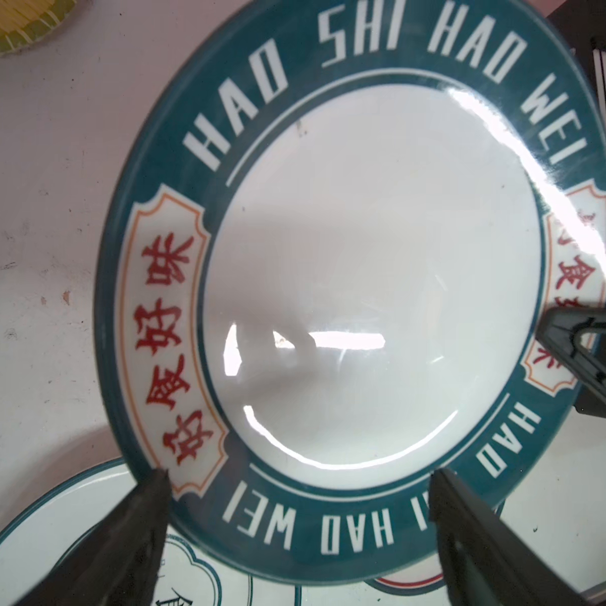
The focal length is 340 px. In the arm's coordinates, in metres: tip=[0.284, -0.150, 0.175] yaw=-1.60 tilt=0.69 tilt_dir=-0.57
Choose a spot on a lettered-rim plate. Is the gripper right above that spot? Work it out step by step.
Lettered-rim plate: pixel (352, 535)
Spot straight below the gripper: (268, 458)
Gap right in the picture ≈ 0.035 m
Gap up in the picture ≈ -0.032 m
Picture right, in the arm's axes = (cos(yaw), sin(yaw)) = (cos(-1.60), sin(-1.60)) = (-0.029, -1.000)
Picture up, in the arm's axes = (-sin(yaw), cos(yaw)) = (1.000, -0.029)
Move = gap right × picture right + gap up × picture up = 0.035 × (-0.029, -1.000) + (-0.032) × (1.000, -0.029) = (-0.033, -0.034) m
New position = tip + move = (0.284, -0.150) + (-0.033, -0.034) = (0.251, -0.184) m
Distance to move = √((-0.033)² + (-0.034)²) = 0.047 m
Lined up (within 0.02 m)? 0.047 ≥ 0.02, so no
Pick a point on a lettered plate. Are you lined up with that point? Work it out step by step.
Lettered plate: pixel (49, 526)
Spot straight below the gripper: (268, 458)
Gap right in the picture ≈ -0.090 m
Gap up in the picture ≈ -0.059 m
Picture right, in the arm's axes = (cos(yaw), sin(yaw)) = (cos(-1.60), sin(-1.60)) = (-0.029, -1.000)
Picture up, in the arm's axes = (-sin(yaw), cos(yaw)) = (1.000, -0.029)
Move = gap right × picture right + gap up × picture up = -0.090 × (-0.029, -1.000) + (-0.059) × (1.000, -0.029) = (-0.056, 0.092) m
New position = tip + move = (0.284, -0.150) + (-0.056, 0.092) = (0.228, -0.058) m
Distance to move = √((-0.056)² + 0.092²) = 0.108 m
Lined up (within 0.02 m)? 0.108 ≥ 0.02, so no
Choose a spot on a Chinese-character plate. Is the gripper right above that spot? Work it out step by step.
Chinese-character plate: pixel (362, 205)
Spot straight below the gripper: (268, 458)
Gap right in the picture ≈ 0.025 m
Gap up in the picture ≈ 0.083 m
Picture right, in the arm's axes = (cos(yaw), sin(yaw)) = (cos(-1.60), sin(-1.60)) = (-0.029, -1.000)
Picture up, in the arm's axes = (-sin(yaw), cos(yaw)) = (1.000, -0.029)
Move = gap right × picture right + gap up × picture up = 0.025 × (-0.029, -1.000) + 0.083 × (1.000, -0.029) = (0.082, -0.027) m
New position = tip + move = (0.284, -0.150) + (0.082, -0.027) = (0.366, -0.177) m
Distance to move = √(0.082² + (-0.027)²) = 0.086 m
Lined up (within 0.02 m)? 0.086 ≥ 0.02, so no
